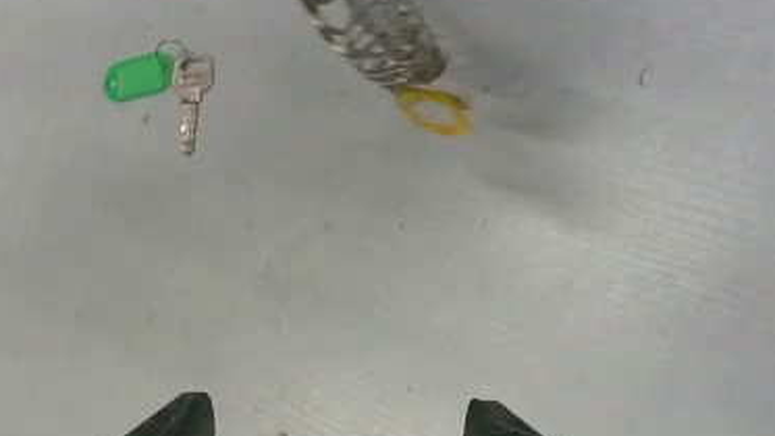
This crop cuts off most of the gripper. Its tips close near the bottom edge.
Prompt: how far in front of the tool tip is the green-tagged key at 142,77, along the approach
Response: Approx. 30.4 centimeters.

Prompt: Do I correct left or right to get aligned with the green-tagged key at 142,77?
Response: Left.

